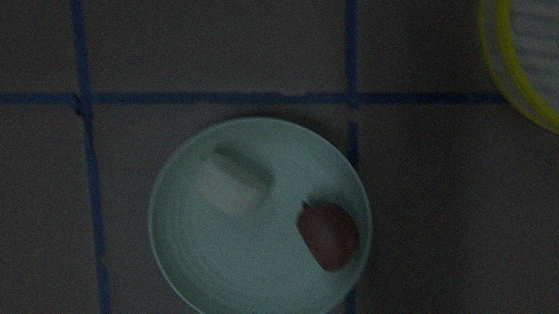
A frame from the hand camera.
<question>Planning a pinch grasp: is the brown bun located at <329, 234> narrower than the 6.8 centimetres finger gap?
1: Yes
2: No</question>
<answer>1</answer>
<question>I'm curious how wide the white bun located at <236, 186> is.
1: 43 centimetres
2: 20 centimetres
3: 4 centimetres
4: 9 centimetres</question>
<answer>3</answer>
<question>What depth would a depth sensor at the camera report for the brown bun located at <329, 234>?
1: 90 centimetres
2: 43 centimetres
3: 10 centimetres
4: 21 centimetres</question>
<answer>2</answer>
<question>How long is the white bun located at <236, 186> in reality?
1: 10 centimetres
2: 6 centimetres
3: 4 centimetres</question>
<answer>2</answer>
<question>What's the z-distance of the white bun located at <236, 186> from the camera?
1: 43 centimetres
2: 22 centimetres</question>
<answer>1</answer>
